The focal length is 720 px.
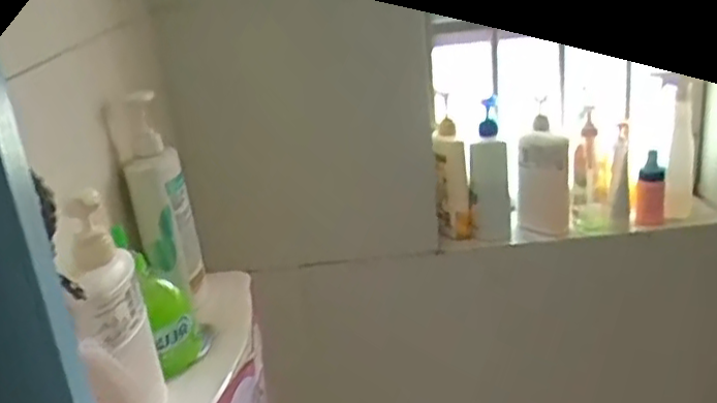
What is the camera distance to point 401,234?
1.24 meters

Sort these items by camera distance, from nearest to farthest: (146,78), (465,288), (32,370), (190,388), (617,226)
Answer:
1. (32,370)
2. (190,388)
3. (146,78)
4. (617,226)
5. (465,288)

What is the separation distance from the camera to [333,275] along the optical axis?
56.38 inches

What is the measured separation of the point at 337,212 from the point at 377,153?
211mm

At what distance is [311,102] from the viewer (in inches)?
46.35

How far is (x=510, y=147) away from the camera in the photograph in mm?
1372

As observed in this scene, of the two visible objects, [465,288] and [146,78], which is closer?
[146,78]

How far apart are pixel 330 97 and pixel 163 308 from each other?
0.52 meters

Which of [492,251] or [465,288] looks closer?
[492,251]

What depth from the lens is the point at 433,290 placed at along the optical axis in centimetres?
139.4

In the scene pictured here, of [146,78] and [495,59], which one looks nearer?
[146,78]

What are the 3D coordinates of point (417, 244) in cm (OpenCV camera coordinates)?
(10.4, 7.5, 125.0)

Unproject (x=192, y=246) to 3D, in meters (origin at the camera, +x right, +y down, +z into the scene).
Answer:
(-0.205, 0.056, 0.886)

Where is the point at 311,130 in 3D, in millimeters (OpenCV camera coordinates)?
(-79, -119, 1201)

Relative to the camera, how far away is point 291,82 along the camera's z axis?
3.937 ft

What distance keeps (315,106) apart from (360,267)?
0.35m

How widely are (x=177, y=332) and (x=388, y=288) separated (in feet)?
2.36

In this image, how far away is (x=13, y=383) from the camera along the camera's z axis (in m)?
0.29

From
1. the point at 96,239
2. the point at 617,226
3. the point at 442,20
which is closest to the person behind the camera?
the point at 96,239

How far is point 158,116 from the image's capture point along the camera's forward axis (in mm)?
1086

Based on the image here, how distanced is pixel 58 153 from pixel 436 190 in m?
0.59

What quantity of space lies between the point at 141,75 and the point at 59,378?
0.85 metres

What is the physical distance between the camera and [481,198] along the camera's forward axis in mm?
1257
